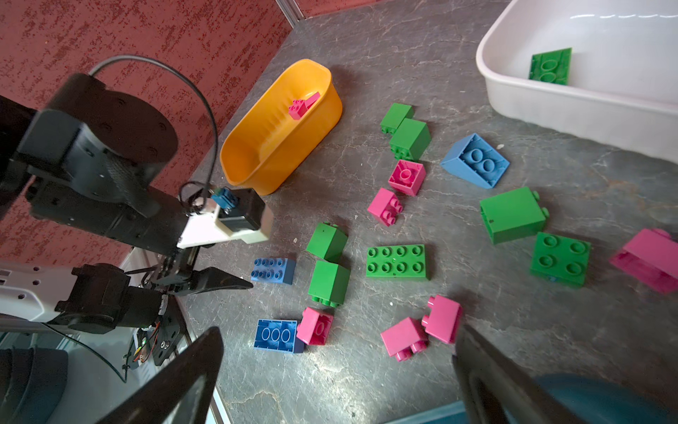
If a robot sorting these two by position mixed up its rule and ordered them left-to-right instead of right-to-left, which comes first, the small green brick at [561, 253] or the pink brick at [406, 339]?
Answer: The pink brick.
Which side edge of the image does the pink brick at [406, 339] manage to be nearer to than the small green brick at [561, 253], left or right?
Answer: Left.
